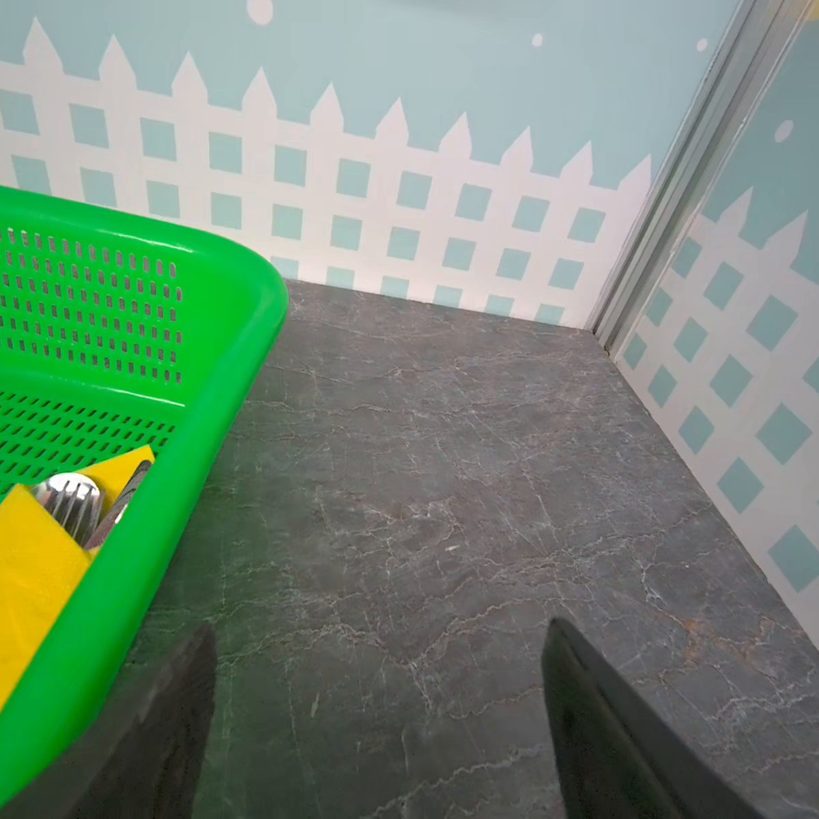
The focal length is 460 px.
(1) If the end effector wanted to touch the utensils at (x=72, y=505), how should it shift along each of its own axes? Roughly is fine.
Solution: left: 13 cm, down: 5 cm, forward: 10 cm
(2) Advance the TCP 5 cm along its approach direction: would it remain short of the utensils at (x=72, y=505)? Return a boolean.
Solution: true
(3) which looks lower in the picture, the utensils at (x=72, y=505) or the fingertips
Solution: the fingertips
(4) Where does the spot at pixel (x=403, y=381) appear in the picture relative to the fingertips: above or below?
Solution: above
